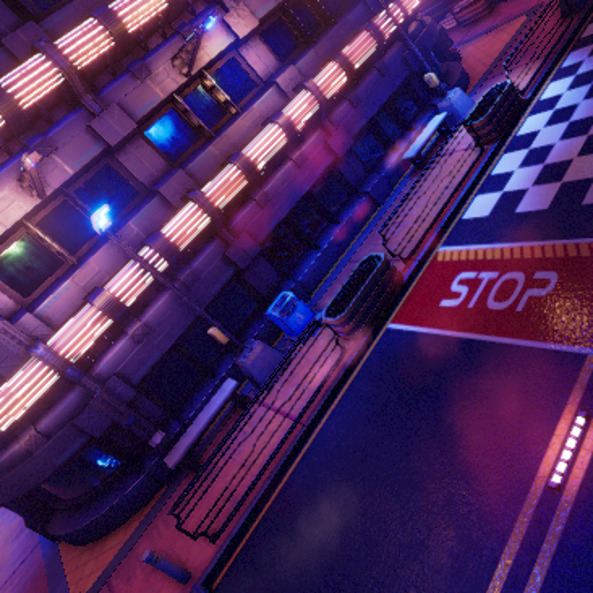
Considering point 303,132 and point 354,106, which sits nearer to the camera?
point 303,132

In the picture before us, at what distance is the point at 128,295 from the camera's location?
13.5 meters

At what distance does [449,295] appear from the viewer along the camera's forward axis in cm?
1172

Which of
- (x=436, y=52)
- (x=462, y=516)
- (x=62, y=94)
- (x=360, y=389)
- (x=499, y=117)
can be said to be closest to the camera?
(x=462, y=516)

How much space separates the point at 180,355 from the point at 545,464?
10671 millimetres

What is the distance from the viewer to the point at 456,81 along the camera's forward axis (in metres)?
19.4

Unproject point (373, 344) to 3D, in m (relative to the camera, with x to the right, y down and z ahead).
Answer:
(1.93, 1.11, 12.67)

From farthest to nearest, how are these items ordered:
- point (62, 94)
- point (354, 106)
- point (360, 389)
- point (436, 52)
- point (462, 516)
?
point (436, 52) > point (354, 106) > point (62, 94) > point (360, 389) > point (462, 516)

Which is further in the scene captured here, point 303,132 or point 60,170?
point 303,132

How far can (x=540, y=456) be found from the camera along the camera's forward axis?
7516 mm

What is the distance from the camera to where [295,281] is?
1652 cm

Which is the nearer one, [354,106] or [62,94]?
[62,94]

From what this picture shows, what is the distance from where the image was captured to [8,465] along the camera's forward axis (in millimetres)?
14276

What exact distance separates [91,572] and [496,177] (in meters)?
14.5

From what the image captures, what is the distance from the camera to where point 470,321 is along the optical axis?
10.6 meters

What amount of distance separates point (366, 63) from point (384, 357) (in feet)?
35.2

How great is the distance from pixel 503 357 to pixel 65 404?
1033 cm

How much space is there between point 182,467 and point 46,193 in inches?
303

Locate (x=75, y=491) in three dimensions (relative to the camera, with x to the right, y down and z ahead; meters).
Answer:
(-5.67, 5.04, 15.64)

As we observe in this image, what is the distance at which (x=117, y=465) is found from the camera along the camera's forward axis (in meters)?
15.3

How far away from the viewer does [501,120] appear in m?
14.9

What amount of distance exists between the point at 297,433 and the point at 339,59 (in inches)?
443

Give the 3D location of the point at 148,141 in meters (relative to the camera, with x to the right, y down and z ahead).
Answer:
(-4.00, -4.36, 14.76)
